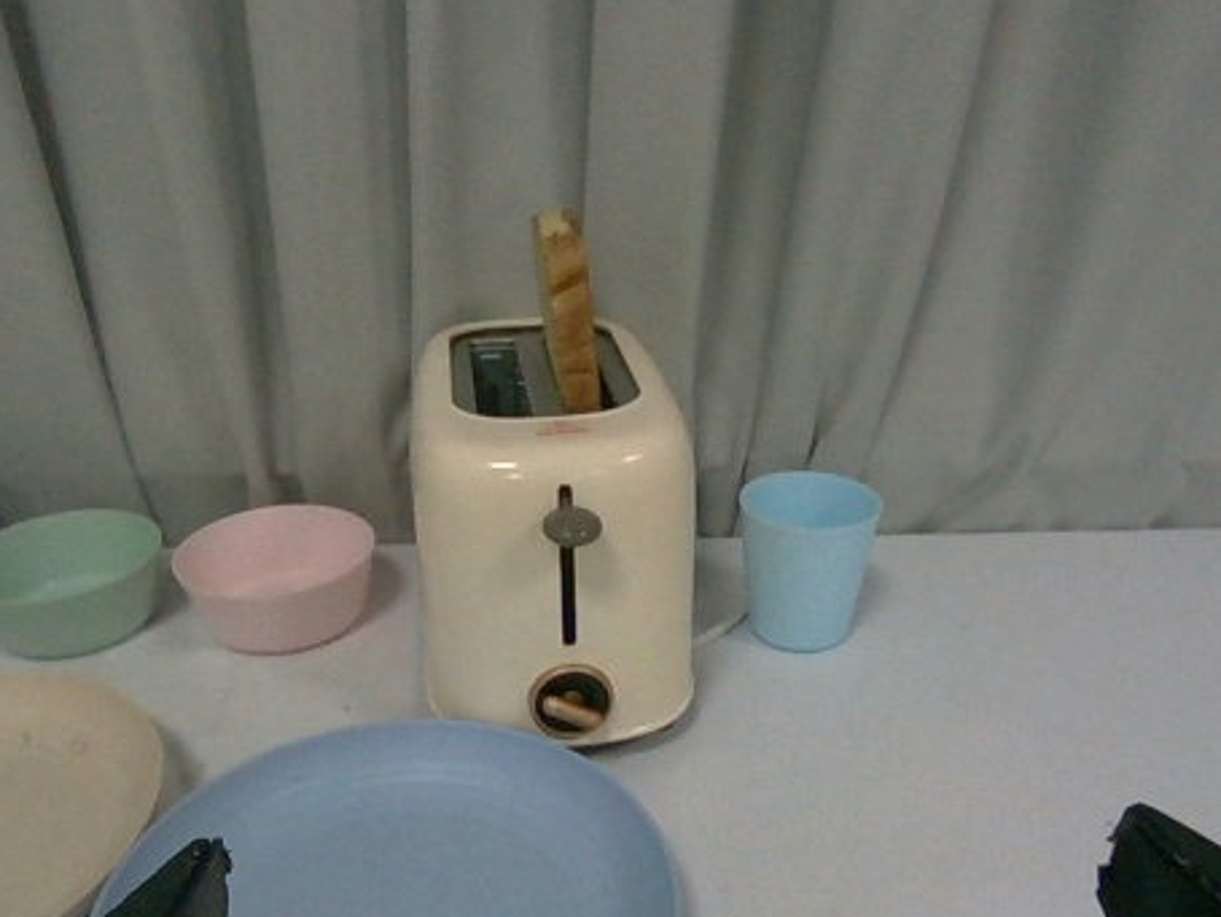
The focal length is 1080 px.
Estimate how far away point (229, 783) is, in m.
0.479
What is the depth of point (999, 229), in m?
0.602
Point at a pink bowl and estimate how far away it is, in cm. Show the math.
Pixel: (262, 552)
Edge pixels: (178, 579), (367, 579)
Size in the image = 367 - 178 = 189 px
Real size ~ 11.1 cm
Depth = focal length * real size / size in the image = 1080 * 11.1 / 189 = 63.4 cm
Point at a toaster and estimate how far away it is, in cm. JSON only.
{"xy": [555, 517], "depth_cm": 45.1}
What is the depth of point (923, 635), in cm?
62.0
